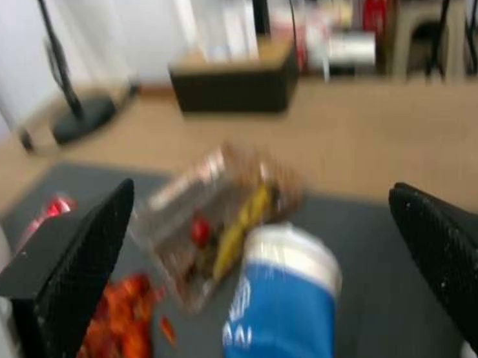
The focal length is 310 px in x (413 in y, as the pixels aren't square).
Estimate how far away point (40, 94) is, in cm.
102.9
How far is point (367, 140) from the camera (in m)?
0.476
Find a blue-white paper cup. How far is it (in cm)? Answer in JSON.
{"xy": [279, 327], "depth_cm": 25.3}
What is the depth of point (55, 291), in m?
0.074
